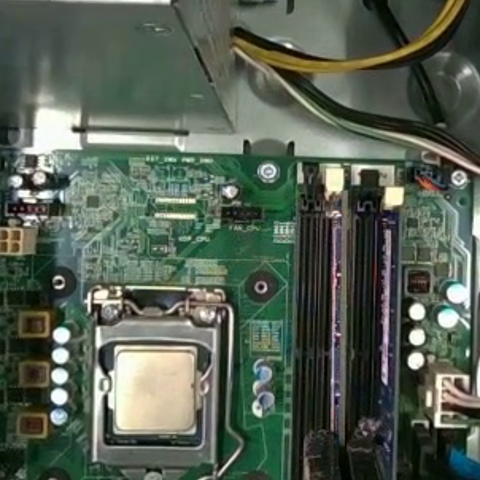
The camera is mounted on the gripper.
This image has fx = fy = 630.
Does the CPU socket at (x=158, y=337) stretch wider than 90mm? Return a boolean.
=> False
